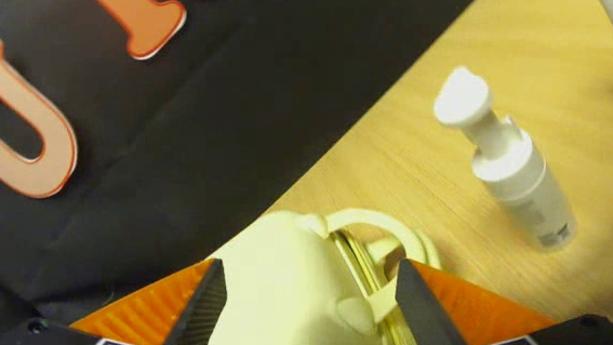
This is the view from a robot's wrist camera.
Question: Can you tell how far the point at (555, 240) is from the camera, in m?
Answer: about 0.254 m

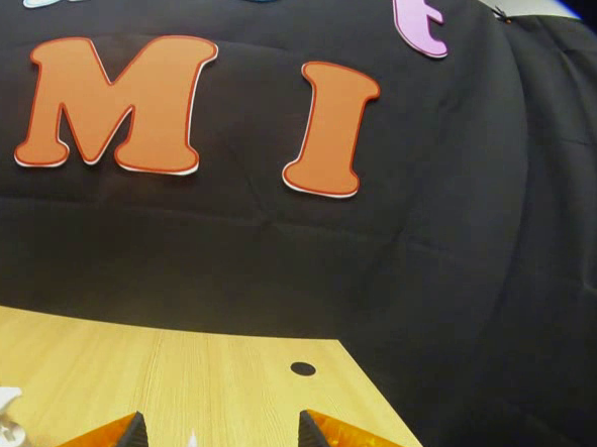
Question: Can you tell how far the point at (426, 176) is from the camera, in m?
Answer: about 0.718 m

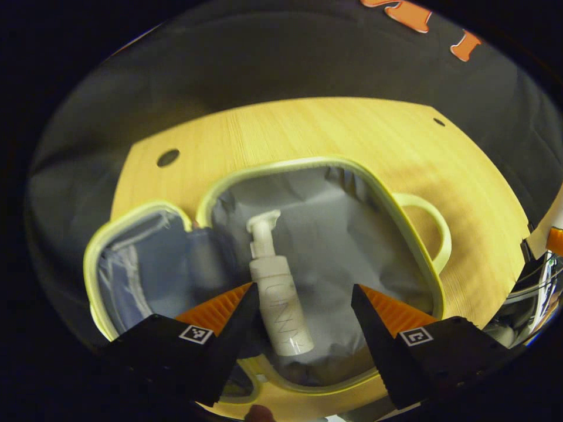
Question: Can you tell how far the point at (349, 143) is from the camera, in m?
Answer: about 0.402 m

